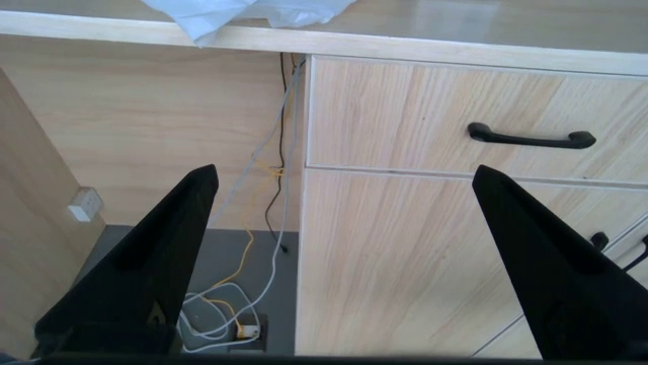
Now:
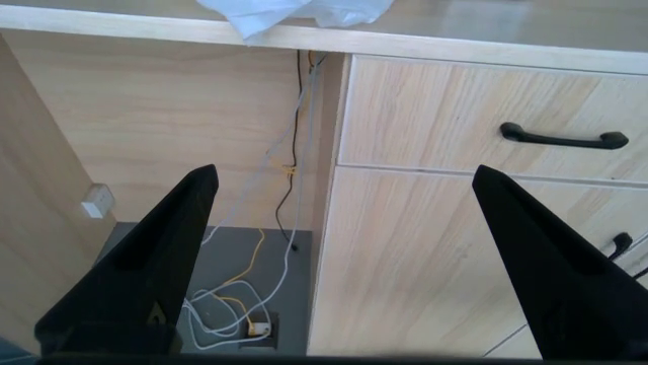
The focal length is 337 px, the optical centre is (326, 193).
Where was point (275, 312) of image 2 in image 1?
[264, 314]
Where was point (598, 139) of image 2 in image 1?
[567, 138]
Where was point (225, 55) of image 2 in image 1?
[208, 56]
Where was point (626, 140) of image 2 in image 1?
[593, 139]
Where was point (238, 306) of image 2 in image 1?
[227, 309]
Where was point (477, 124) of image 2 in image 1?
[444, 124]
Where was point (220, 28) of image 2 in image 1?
[175, 30]
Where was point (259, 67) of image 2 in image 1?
[243, 68]
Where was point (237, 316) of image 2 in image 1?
[226, 319]
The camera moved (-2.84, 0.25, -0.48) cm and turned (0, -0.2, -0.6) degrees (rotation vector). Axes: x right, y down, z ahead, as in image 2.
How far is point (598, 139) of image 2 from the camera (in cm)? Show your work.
Match in image 1: (567, 138)
Lens distortion: small
Corrected for the turn = (567, 138) rotated by (0, 0.2, 0.6) degrees = (569, 140)
Disparity in x = 569 - 598 = -29 px
Pixels from centre = 569 - 326 = 243 px
Depth = (focal length * move right - pixels from centre * move ahead) / disparity = (337 * (-2.84) - 243 * (-0.48)) / (-29) = (-957.08 - (-116.64)) / (-29) = -840.44 / (-29) = 29.0 cm
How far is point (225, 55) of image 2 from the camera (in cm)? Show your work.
Match in image 1: (208, 56)
Lens distortion: small
Corrected for the turn = (208, 56) rotated by (0, 0.2, 0.6) degrees = (211, 55)
Disparity in x = 211 - 225 = -14 px
Pixels from centre = 211 - 326 = -115 px
Depth = (focal length * move right - pixels from centre * move ahead) / disparity = (337 * (-2.84) - (-115) * (-0.48)) / (-14) = (-957.08 - 55.2) / (-14) = -1012.28 / (-14) = 72.3 cm
